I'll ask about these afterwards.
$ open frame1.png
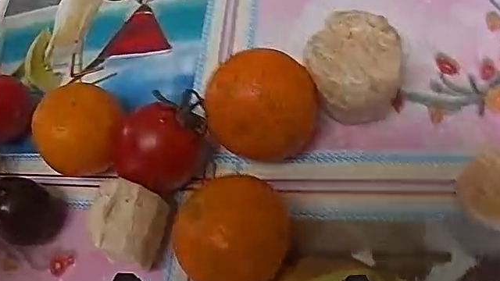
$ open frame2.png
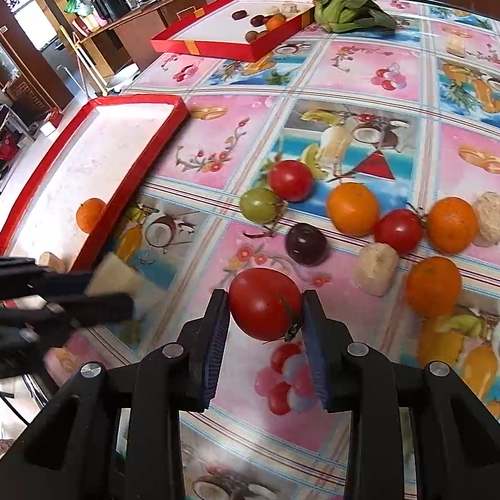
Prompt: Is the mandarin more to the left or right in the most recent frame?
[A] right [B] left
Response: A

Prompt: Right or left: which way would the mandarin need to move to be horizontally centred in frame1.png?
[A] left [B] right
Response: B

